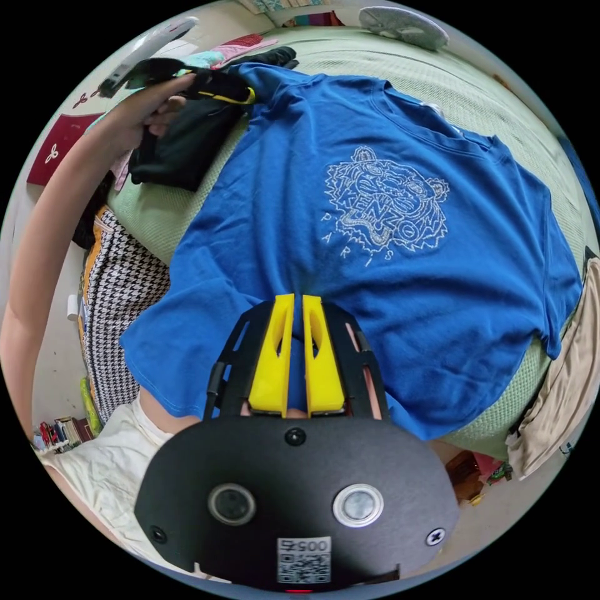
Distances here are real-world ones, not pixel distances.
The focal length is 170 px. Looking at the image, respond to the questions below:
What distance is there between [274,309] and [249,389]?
5.1 centimetres

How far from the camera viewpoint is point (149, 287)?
532 mm

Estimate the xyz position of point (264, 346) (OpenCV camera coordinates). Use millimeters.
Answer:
(-18, 21, 81)

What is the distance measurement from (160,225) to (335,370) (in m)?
0.360

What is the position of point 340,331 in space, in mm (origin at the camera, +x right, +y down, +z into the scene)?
(21, 14, 89)

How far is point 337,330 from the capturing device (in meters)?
0.090

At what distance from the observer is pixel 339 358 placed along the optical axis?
0.075 m

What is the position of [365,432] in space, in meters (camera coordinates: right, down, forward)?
(0.020, 0.041, 0.044)

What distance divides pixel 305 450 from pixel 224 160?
31.0 cm

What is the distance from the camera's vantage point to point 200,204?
20.8cm

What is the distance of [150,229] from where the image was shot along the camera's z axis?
0.250 meters

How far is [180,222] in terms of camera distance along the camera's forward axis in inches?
8.81

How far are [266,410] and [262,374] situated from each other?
0.016m

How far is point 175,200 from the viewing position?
0.221m

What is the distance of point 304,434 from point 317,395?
0.062 feet

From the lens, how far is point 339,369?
72 millimetres

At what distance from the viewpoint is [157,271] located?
532 millimetres
